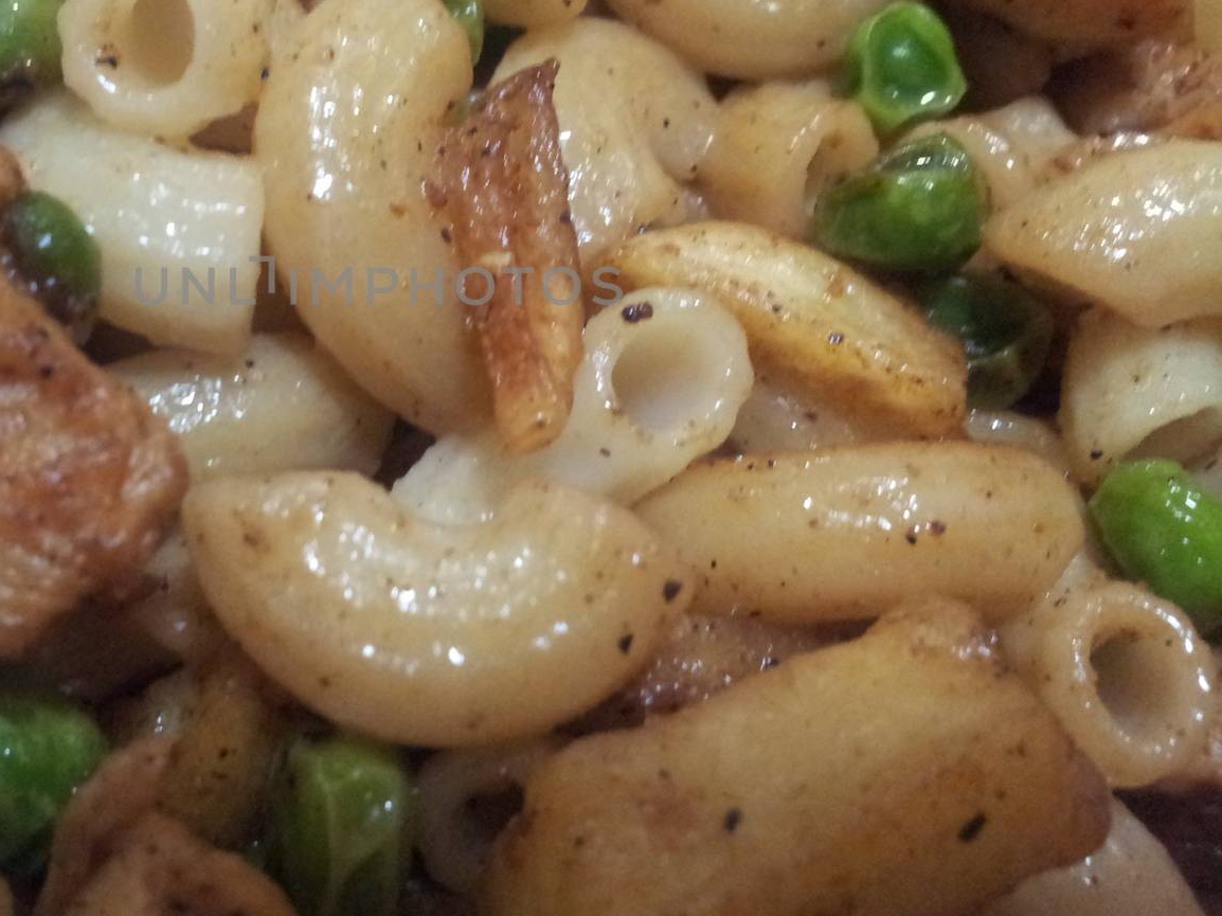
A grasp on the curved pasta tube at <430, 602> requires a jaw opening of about 10 millimeters.
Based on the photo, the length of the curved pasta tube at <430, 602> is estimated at 21 millimeters.
